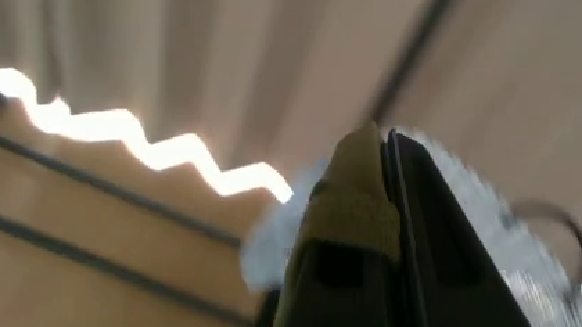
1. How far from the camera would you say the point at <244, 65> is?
about 89.6 centimetres
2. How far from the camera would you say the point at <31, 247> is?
about 85.6 centimetres
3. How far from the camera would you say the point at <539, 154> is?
about 86.9 centimetres
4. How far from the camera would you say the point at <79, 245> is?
about 88.0 centimetres
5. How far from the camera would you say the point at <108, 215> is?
about 93.4 centimetres
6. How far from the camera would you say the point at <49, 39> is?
about 94.4 centimetres
